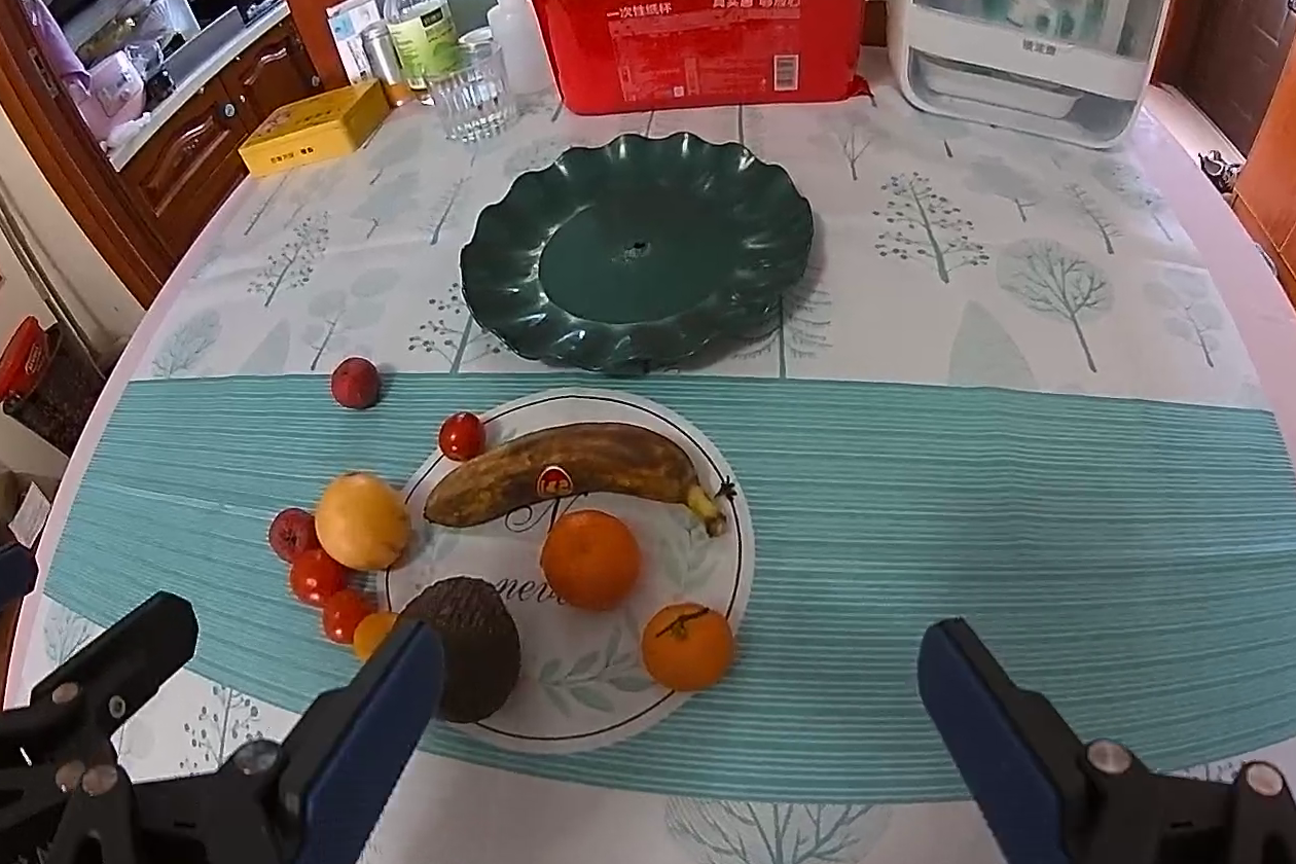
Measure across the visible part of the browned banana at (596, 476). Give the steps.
Actual span ≈ 13.0 cm
Endpoints: (450, 472), (698, 480)
Span in pixels = √((698 − 450)² + (480 − 472)²) = 248 px
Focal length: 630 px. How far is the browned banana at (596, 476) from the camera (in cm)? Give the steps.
Distance = focal length × actual span ÷ span in pixels = 630 × 13.0 ÷ 248 = 33.0 cm
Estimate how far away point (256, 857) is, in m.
0.050
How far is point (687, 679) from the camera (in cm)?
25.4
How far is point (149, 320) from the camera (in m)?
0.488
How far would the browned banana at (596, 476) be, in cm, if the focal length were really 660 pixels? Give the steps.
Distance = focal length × actual span ÷ span in pixels = 660 × 13.0 ÷ 248 = 34.6 cm
